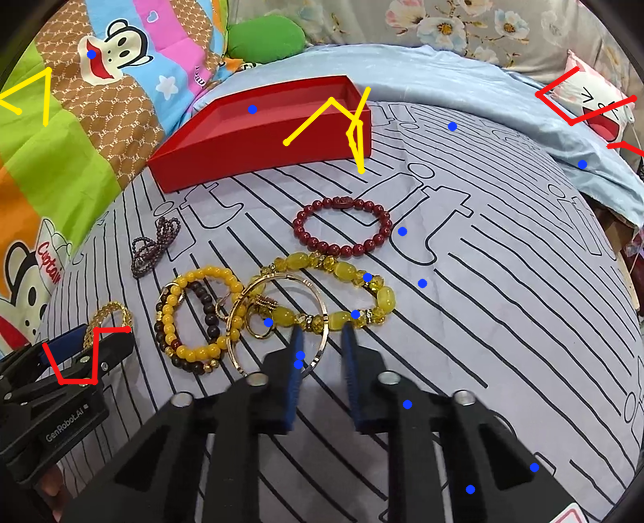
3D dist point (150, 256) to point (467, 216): 26.5 cm
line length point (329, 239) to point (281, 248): 3.4 cm
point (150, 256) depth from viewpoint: 18.1 cm
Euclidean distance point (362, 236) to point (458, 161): 15.2 cm
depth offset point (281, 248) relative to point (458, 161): -4.5 cm
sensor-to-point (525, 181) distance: 19.0 cm
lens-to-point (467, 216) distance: 16.7 cm
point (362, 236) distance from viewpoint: 16.6 cm
